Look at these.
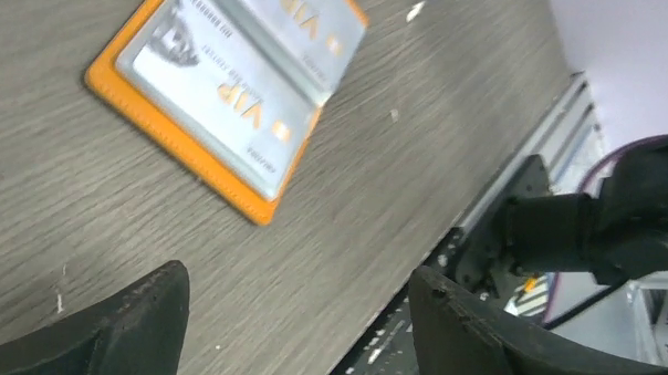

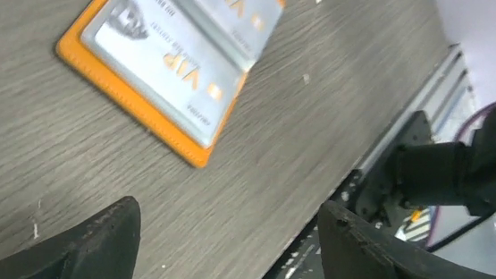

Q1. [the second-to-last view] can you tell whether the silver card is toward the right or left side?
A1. left

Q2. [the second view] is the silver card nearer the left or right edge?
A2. left

